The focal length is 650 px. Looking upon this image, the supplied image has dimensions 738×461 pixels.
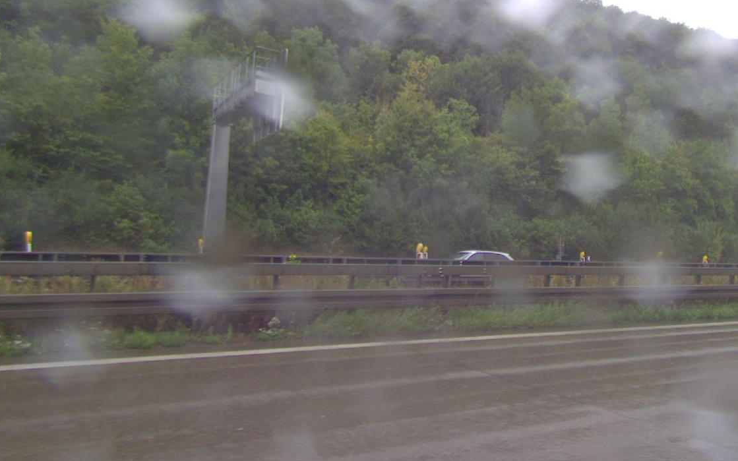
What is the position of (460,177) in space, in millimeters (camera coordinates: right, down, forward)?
(6650, -3666, 46614)

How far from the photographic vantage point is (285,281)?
11.3m

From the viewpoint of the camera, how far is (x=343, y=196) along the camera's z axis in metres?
39.3

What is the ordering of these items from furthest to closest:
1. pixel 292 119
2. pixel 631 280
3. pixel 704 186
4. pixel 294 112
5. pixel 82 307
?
1. pixel 704 186
2. pixel 294 112
3. pixel 292 119
4. pixel 631 280
5. pixel 82 307

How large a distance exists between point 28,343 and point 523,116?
1768 inches

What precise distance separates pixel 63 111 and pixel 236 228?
11839 millimetres

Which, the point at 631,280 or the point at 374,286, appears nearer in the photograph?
the point at 374,286

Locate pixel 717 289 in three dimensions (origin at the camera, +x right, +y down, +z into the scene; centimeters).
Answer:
(844, 136, 1497)

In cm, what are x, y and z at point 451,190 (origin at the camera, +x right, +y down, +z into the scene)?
(549, -256, 4245)

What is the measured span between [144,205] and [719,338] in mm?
28239

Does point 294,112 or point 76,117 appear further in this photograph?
point 294,112

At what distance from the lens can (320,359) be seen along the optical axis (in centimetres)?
1056

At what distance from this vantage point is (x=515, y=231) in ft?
142

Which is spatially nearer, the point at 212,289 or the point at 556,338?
the point at 212,289

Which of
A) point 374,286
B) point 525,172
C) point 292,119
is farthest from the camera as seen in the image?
point 525,172

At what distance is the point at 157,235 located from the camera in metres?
33.5

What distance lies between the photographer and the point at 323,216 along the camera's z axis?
39.3 m

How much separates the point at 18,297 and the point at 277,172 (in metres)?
27.9

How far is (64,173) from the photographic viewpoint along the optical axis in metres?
33.7

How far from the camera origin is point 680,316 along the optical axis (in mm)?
13997

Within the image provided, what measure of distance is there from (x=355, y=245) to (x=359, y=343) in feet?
90.0

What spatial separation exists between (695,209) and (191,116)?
138ft

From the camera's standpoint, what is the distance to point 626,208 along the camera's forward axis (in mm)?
46229
